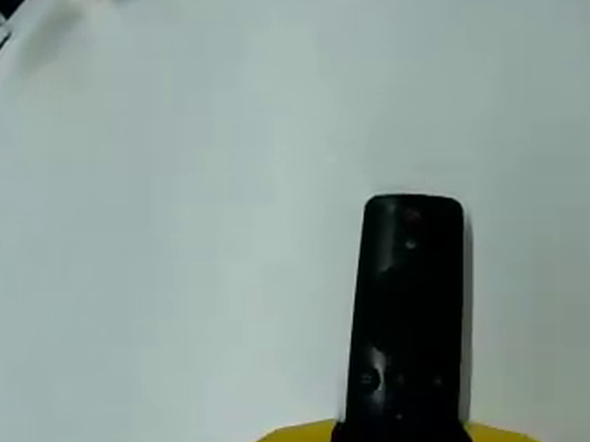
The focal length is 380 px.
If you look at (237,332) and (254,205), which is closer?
(237,332)

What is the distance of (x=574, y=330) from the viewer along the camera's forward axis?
0.107 meters

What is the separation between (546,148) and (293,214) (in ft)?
0.384

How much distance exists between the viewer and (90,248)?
0.197 metres

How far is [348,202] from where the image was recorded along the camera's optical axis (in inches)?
6.17

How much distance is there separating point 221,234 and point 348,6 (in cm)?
16.1

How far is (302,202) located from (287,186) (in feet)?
0.037

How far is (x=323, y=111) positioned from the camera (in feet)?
0.592

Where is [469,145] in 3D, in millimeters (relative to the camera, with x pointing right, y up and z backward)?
(75, 34, -150)

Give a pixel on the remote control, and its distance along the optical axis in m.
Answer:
(403, 384), 0.100 m

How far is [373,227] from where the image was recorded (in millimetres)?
125

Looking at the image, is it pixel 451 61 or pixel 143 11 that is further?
pixel 143 11

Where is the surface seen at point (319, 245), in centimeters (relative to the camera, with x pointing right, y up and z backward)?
(1.0, -1.0, -15.3)

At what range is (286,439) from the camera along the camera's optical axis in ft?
0.306

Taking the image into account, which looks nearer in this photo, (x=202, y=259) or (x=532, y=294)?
(x=532, y=294)

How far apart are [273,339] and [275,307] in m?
0.013

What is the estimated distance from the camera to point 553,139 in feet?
0.454

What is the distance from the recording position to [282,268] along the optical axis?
6.07 inches
